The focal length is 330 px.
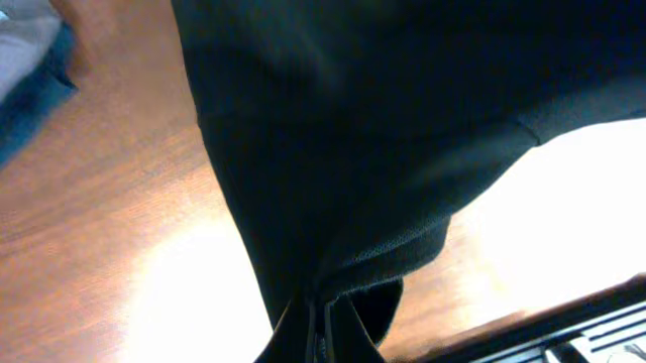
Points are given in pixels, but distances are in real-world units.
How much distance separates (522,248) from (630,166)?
12.0cm

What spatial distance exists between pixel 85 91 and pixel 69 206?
10.4 centimetres

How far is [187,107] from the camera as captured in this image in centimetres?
25.6

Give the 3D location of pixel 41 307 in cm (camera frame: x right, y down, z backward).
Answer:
(-27.7, 12.3, -31.8)

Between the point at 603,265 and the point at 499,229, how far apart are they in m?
0.136

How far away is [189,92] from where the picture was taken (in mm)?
252

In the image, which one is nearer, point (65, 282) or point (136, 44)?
point (136, 44)

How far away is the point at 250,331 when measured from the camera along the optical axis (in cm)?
34.8

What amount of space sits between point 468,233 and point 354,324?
0.935 ft

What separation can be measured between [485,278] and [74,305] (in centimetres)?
41.6

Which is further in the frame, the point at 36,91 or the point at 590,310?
the point at 590,310

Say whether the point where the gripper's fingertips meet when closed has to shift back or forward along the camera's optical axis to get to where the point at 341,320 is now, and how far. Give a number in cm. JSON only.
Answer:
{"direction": "back", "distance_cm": 2.6}

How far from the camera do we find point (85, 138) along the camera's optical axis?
0.259 metres

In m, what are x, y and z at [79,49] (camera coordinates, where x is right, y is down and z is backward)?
(-0.177, -0.096, -0.235)

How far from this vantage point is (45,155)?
0.861 ft

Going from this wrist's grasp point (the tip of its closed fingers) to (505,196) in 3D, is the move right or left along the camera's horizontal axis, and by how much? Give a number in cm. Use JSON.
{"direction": "right", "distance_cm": 17.0}

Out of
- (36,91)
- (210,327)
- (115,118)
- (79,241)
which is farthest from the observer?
(210,327)

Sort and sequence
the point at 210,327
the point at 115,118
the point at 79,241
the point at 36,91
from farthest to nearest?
the point at 210,327 → the point at 79,241 → the point at 115,118 → the point at 36,91

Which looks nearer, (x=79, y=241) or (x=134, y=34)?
(x=134, y=34)

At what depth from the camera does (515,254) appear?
33.1 centimetres

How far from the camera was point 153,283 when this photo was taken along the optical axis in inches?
12.45

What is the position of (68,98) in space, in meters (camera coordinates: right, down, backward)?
(-0.195, -0.064, -0.247)

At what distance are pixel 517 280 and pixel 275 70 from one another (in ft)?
1.060

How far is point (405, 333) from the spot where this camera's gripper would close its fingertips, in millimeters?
314

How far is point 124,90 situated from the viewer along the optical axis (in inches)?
9.75

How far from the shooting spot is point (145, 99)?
9.89 inches

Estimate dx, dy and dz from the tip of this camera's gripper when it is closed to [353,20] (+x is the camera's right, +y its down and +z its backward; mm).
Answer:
(22, -147, -133)
